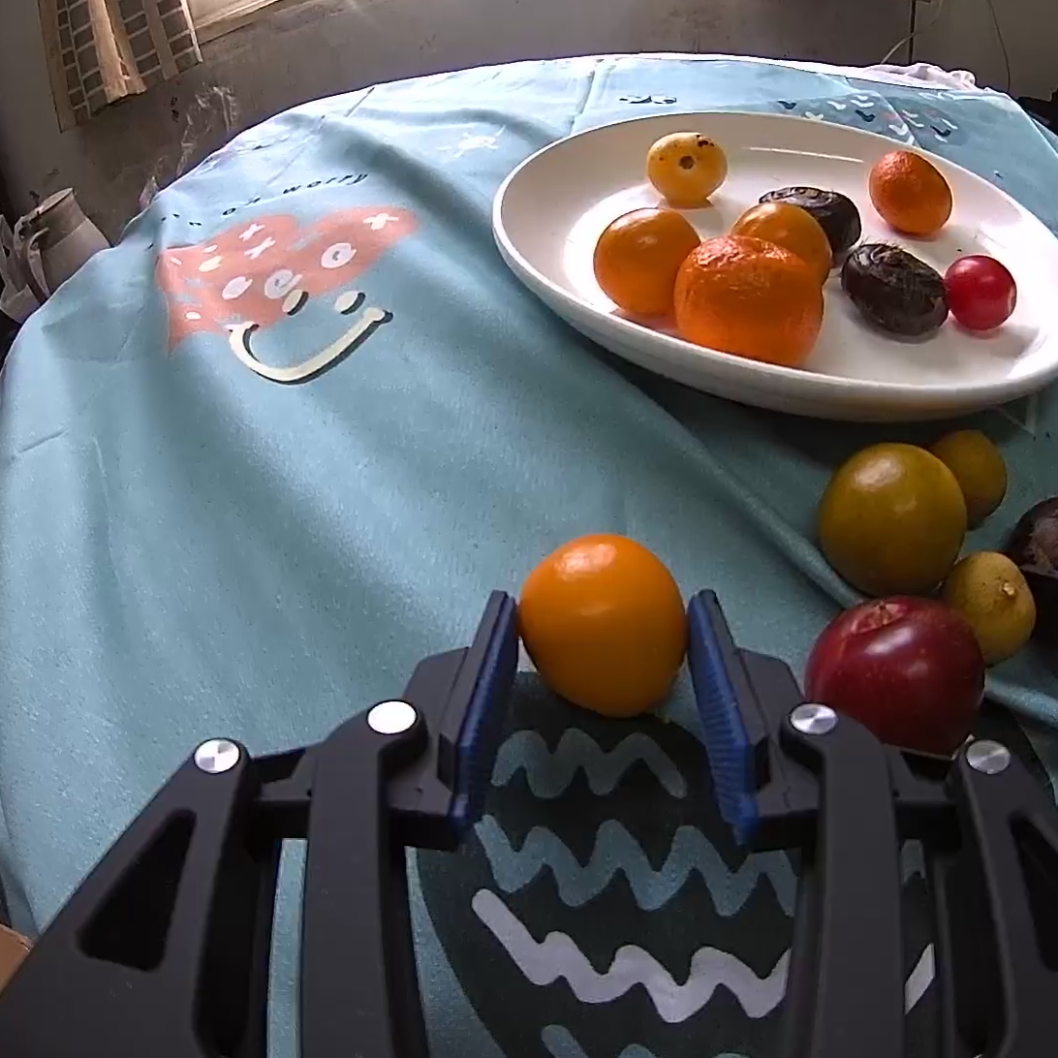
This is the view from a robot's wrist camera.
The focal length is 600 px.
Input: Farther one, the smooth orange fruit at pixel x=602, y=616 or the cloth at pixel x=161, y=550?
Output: Of the pair the smooth orange fruit at pixel x=602, y=616 and the cloth at pixel x=161, y=550, the one farther out is the cloth.
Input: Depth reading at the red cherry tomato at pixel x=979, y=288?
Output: The distance between the lens and the red cherry tomato at pixel x=979, y=288 is 18.6 cm.
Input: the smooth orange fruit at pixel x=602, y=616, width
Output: To fit around the smooth orange fruit at pixel x=602, y=616, the fingers should spread 3.3 cm.
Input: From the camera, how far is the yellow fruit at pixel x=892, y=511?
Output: Looking through the camera, the yellow fruit at pixel x=892, y=511 is about 12.3 cm away.
